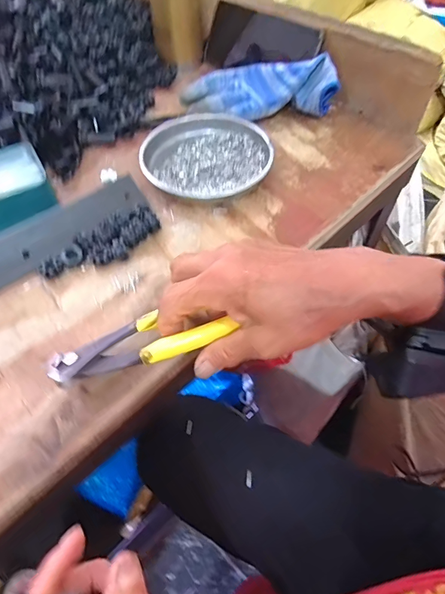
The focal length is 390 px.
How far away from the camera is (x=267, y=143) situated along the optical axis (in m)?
0.40

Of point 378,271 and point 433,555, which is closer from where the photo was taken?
point 378,271

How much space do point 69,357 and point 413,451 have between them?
21.80 inches

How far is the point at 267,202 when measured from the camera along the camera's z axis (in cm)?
37.5

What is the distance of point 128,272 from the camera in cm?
32.6

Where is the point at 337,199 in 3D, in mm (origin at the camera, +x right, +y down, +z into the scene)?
(112, -96, 380)

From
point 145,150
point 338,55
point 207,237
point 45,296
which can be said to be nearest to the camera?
point 45,296

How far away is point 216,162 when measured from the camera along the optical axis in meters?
0.41

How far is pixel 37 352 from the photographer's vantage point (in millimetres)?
288

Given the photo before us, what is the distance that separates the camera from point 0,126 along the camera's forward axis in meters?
0.37

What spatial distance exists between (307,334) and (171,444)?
0.743 feet

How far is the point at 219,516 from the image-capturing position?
0.38 metres

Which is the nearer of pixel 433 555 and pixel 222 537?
pixel 433 555

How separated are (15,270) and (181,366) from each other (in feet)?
0.53

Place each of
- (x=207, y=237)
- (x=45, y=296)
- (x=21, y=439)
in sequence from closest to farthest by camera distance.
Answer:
1. (x=21, y=439)
2. (x=45, y=296)
3. (x=207, y=237)

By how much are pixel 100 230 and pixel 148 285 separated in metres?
0.06

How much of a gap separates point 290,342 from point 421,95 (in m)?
0.34

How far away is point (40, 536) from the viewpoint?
98.3 cm

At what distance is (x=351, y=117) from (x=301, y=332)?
0.35m

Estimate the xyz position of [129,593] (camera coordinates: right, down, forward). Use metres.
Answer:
(-0.048, 0.153, 0.200)

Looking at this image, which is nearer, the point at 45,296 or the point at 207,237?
the point at 45,296

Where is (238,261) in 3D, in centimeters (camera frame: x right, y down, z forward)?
(0.9, -2.0, 22.0)

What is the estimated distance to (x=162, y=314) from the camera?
0.24 m
